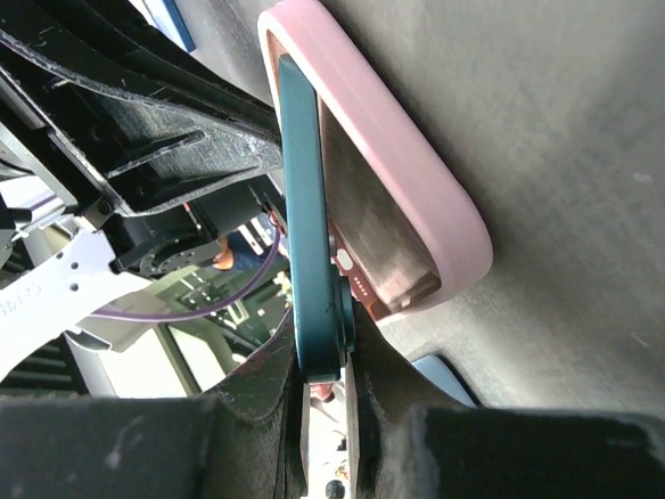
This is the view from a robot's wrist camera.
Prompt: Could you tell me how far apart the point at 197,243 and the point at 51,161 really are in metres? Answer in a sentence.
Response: The Euclidean distance from the point at 197,243 to the point at 51,161 measures 0.236 m.

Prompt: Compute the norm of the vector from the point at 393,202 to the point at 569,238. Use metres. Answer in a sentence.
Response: A string stretched from the point at 393,202 to the point at 569,238 would measure 0.050 m.

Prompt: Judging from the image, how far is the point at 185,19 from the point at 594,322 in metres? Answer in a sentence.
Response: Going straight from the point at 185,19 to the point at 594,322 covers 0.338 m.

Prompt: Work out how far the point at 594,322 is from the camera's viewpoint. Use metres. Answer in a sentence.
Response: The point at 594,322 appears at a camera distance of 0.070 m.

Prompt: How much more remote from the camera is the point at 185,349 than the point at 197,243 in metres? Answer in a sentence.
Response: In this image, the point at 185,349 is behind the point at 197,243 by roughly 3.943 m.

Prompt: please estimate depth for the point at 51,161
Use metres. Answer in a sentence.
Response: The distance between the camera and the point at 51,161 comes out to 0.188 m.

